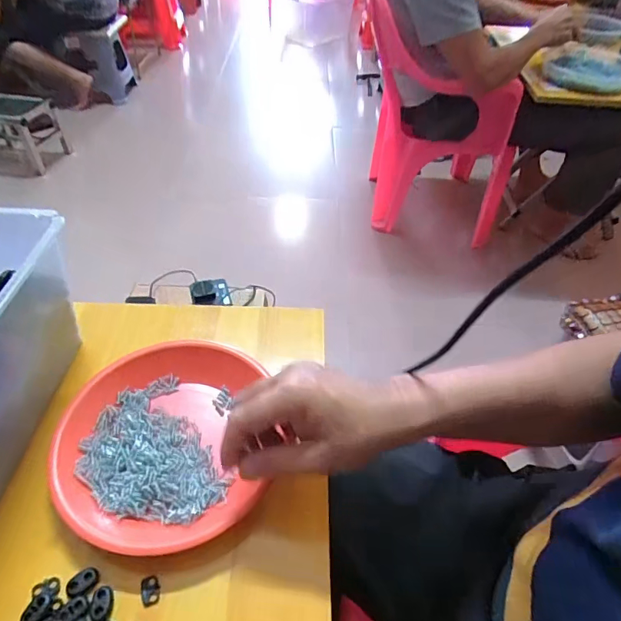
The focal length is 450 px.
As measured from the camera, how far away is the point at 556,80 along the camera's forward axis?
3.599 feet

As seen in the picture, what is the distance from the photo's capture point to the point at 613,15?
4.858ft

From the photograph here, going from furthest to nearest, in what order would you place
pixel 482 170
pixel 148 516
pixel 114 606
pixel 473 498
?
pixel 482 170
pixel 473 498
pixel 148 516
pixel 114 606

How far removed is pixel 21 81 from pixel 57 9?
1.323 ft

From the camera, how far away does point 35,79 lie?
2.07 m

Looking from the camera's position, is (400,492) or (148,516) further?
(400,492)

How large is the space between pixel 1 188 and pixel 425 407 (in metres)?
1.98

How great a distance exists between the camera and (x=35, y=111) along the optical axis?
5.760ft

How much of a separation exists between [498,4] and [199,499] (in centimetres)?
158.5

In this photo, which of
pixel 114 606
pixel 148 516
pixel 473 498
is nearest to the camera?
pixel 114 606

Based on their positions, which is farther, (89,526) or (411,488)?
(411,488)

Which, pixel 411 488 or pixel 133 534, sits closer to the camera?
pixel 133 534

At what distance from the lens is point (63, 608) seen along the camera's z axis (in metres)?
0.31

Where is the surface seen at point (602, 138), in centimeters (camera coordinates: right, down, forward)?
(75.6, -44.4, 115.8)

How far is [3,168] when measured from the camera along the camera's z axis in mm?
1685

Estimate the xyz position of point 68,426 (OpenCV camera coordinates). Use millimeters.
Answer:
(-213, 102, 394)

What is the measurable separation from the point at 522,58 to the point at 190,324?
1067mm

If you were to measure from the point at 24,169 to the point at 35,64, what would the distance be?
0.63m

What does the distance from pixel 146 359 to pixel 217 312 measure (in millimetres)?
108

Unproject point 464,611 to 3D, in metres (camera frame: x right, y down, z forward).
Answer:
(0.129, 0.252, 0.375)

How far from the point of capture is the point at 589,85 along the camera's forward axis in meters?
1.10

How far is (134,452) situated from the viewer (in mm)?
387

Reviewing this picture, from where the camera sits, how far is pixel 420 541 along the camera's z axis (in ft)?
1.34
